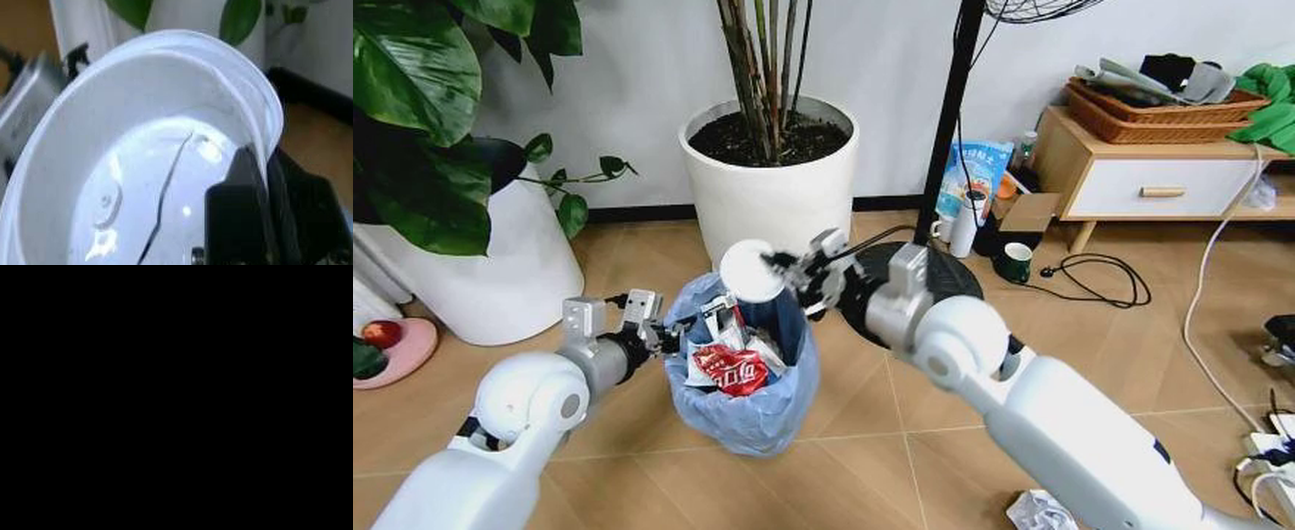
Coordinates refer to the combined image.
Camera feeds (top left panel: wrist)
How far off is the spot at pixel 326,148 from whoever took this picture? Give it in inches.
41.3 inches.

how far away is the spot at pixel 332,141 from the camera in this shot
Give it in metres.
The camera is 1.068 metres from the spot at pixel 332,141.

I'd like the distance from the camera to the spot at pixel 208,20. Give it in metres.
Depth: 0.824 metres.

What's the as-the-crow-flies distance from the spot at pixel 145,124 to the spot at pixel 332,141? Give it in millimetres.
approx 1003 millimetres

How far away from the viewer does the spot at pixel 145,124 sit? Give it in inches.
I'd say 6.8 inches.

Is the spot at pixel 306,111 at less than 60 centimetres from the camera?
no

